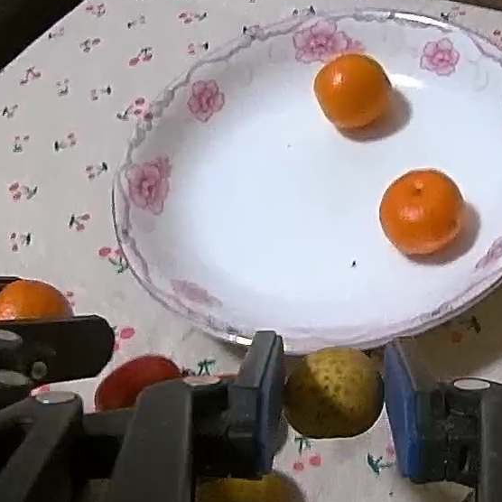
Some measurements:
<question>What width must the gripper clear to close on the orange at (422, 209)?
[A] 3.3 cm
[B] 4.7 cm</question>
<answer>A</answer>
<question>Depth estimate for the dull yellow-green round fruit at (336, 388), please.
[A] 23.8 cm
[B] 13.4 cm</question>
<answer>B</answer>
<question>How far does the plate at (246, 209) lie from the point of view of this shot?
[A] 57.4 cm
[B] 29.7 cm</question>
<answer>B</answer>
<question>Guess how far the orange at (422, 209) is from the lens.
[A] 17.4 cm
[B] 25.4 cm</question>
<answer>B</answer>
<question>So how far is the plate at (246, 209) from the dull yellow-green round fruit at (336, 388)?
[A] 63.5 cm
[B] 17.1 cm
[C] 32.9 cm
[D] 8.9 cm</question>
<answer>B</answer>
